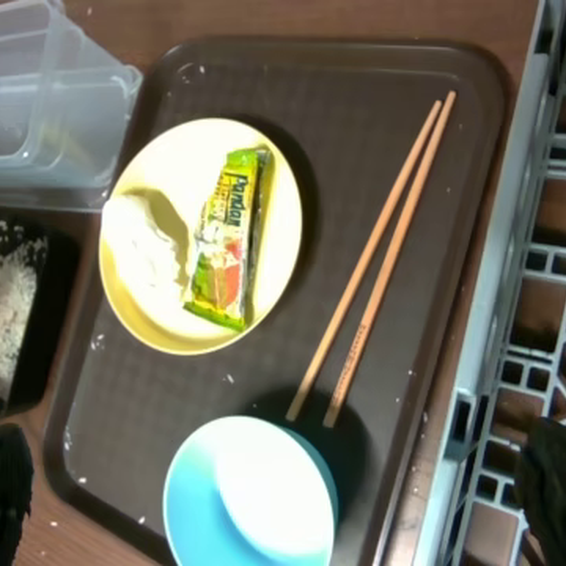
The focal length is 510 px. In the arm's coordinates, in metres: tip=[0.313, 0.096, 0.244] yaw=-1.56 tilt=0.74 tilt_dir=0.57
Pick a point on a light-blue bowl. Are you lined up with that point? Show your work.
Light-blue bowl: pixel (250, 486)
Going straight down, the gripper lands at: (443, 403)
Error right in the picture ≈ -0.133 m
Error up in the picture ≈ -0.061 m
Picture right, in the arm's axes = (cos(yaw), sin(yaw)) = (cos(-1.56), sin(-1.56)) = (0.011, -1.000)
Picture up, in the arm's axes = (-sin(yaw), cos(yaw)) = (1.000, 0.011)
Move = error right × picture right + error up × picture up = -0.133 × (0.011, -1.000) + (-0.061) × (1.000, 0.011) = (-0.062, 0.132) m
New position = tip + move = (0.313, 0.096) + (-0.062, 0.132) = (0.251, 0.228) m
Distance to move = √((-0.062)² + 0.132²) = 0.146 m
Lined up (within 0.02 m)? 0.146 ≥ 0.02, so no
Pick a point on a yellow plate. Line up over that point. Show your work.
Yellow plate: pixel (170, 173)
Going straight down, the gripper lands at: (443, 403)
Error right in the picture ≈ -0.209 m
Error up in the picture ≈ 0.184 m
Picture right, in the arm's axes = (cos(yaw), sin(yaw)) = (cos(-1.56), sin(-1.56)) = (0.011, -1.000)
Picture up, in the arm's axes = (-sin(yaw), cos(yaw)) = (1.000, 0.011)
Move = error right × picture right + error up × picture up = -0.209 × (0.011, -1.000) + 0.184 × (1.000, 0.011) = (0.182, 0.211) m
New position = tip + move = (0.313, 0.096) + (0.182, 0.211) = (0.495, 0.307) m
Distance to move = √(0.182² + 0.211²) = 0.279 m
Already lined up (within 0.02 m)? 0.279 ≥ 0.02, so no
